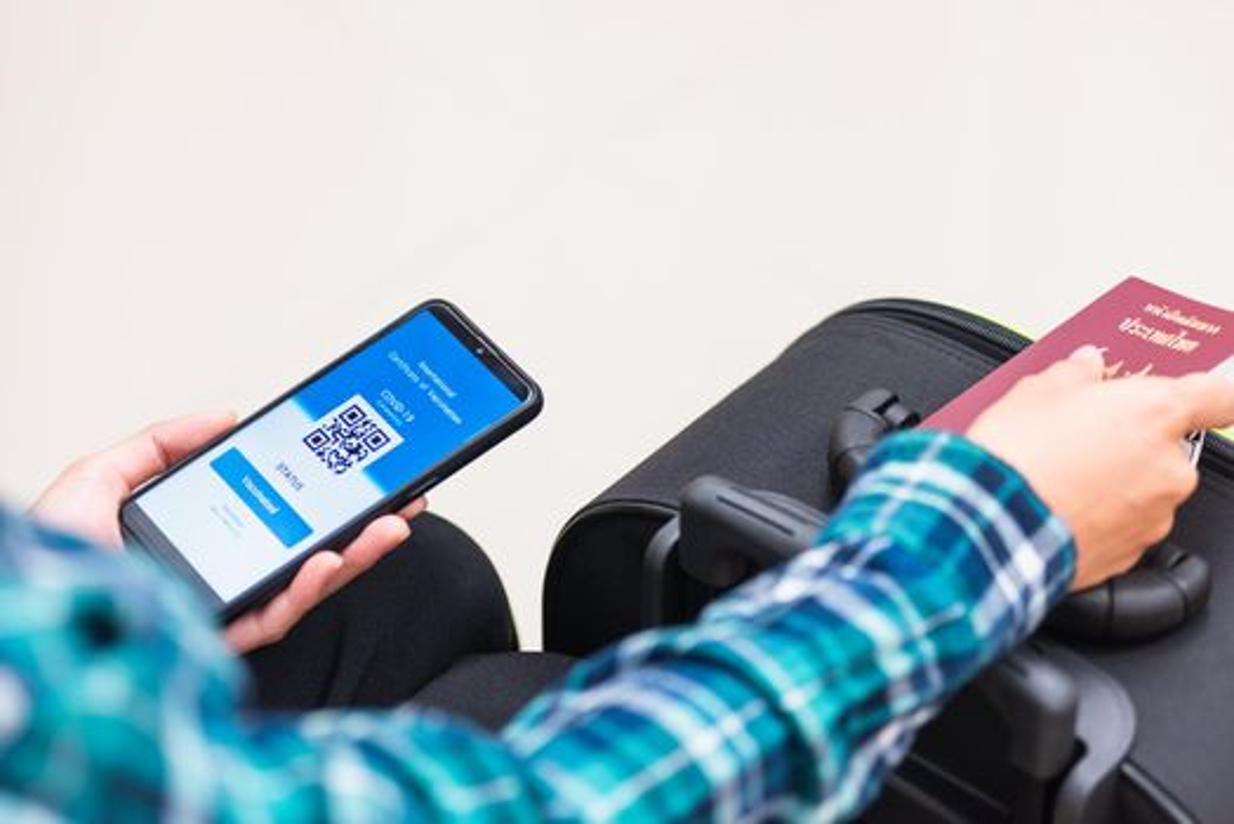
<question>How long is the black smartphone at column 333, row 455 please, in m? Leave out the unit.</question>
<answer>0.142</answer>
<question>How far is the black smartphone at column 333, row 455 from where the picture was taken, in m? Leave out the unit.</question>
<answer>0.994</answer>
